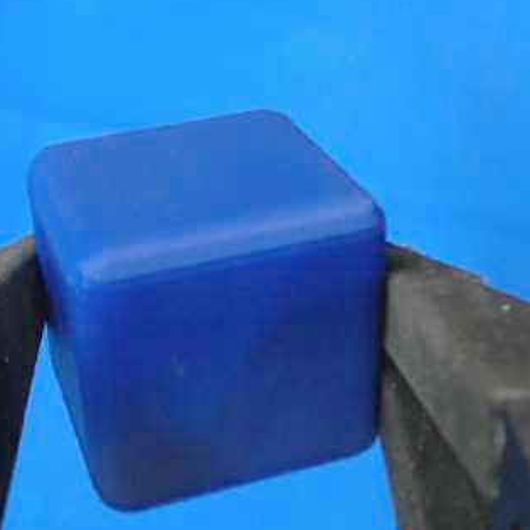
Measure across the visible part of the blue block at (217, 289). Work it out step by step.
True size ~ 5.3 cm
Opposite edges: (189, 121), (250, 481)
Size in the image = sqrt((250 - 189)**2 + (481 - 121)**2) = 365 px
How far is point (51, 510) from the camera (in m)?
0.44
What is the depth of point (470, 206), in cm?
56.2
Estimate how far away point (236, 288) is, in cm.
13.4
